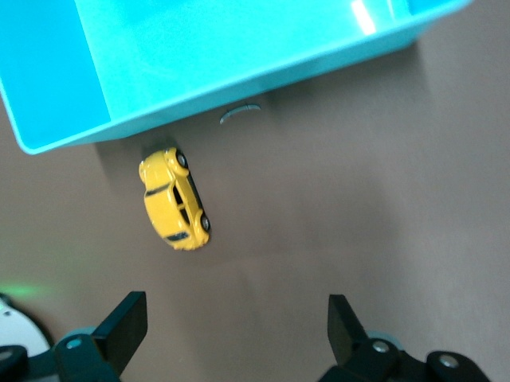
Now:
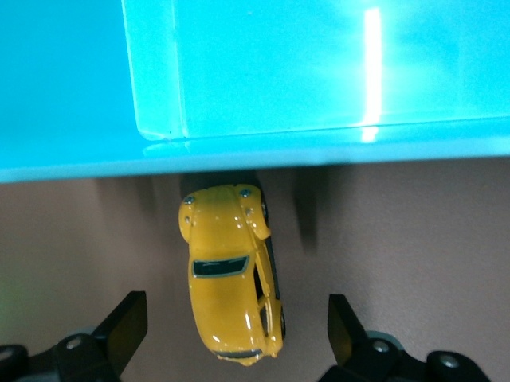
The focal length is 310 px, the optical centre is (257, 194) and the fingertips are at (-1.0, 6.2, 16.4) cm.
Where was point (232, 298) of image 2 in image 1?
[162, 204]
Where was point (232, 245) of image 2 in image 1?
[162, 179]
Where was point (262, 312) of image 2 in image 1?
[182, 211]
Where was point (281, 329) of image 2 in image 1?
[202, 224]
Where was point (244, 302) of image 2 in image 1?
[168, 204]
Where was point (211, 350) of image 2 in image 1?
[162, 236]
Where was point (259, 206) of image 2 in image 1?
[174, 157]
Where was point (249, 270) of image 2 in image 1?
[169, 189]
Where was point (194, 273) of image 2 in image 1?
[146, 196]
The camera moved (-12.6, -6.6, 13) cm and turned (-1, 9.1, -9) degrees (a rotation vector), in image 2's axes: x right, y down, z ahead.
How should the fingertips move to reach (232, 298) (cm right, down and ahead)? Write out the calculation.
Same point in image 1: (162, 204)
Lens distortion: small
With the camera's turn undone = (162, 204) rotated by (1, -9.1, 9) degrees = (105, 179)
Parallax in x = 105 - 232 = -127 px
Pixels from centre = 105 - 257 = -152 px
Depth = (focal length * move right - pixels from centre * move ahead) / parallax = (310 * (-12.6) - (-152) * 13) / (-127) = (-3906 - (-1976)) / (-127) = -1930 / (-127) = 15.2 cm
Right of the camera = (x - centre x) * depth / focal length = (232 - 257) * 15.2 / 310 = -1.2 cm
Down from the camera = (y - centre y) * depth / focal length = (298 - 194) * 15.2 / 310 = 5.1 cm
Offset = (right, down, depth) - fingertips = (-1.2, 5.1, 15.2) - (-1.0, 6.2, 16.4) = (-0.2, -1.1, -1.2) cm
Between the fingers? maybe
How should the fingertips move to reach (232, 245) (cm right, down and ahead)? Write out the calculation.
Same point in image 1: (162, 179)
Lens distortion: small
With the camera's turn undone = (162, 179) rotated by (1, -9.1, 9) degrees = (109, 153)
Parallax in x = 109 - 232 = -123 px
Pixels from centre = 109 - 257 = -148 px
Depth = (focal length * move right - pixels from centre * move ahead) / parallax = (310 * (-12.6) - (-148) * 13) / (-123) = (-3906 - (-1924)) / (-123) = -1982 / (-123) = 16.1 cm
Right of the camera = (x - centre x) * depth / focal length = (232 - 257) * 16.1 / 310 = -1.3 cm
Down from the camera = (y - centre y) * depth / focal length = (245 - 194) * 16.1 / 310 = 2.6 cm
Offset = (right, down, depth) - fingertips = (-1.3, 2.6, 16.1) - (-1.0, 6.2, 16.4) = (-0.3, -3.6, -0.3) cm
Between the fingers? no
